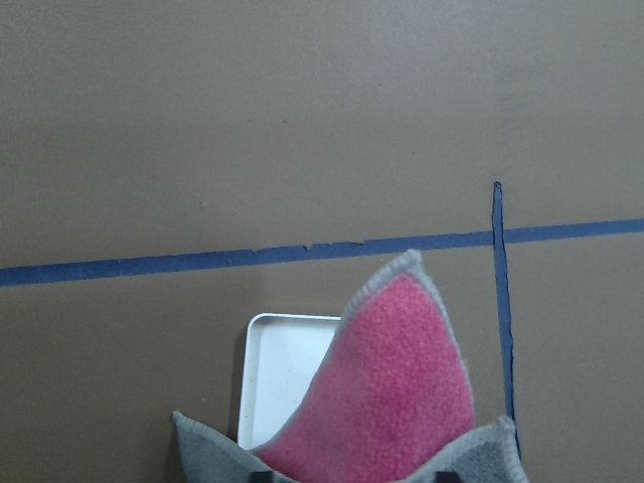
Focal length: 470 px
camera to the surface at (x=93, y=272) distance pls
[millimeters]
261 millimeters.
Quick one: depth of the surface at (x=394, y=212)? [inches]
12.0 inches.
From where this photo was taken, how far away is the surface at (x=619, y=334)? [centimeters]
34.5 centimeters.
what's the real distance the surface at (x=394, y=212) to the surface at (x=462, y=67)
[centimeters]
11.1 centimeters.
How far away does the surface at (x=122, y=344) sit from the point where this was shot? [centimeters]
26.5 centimeters.
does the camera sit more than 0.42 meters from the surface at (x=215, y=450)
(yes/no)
No.
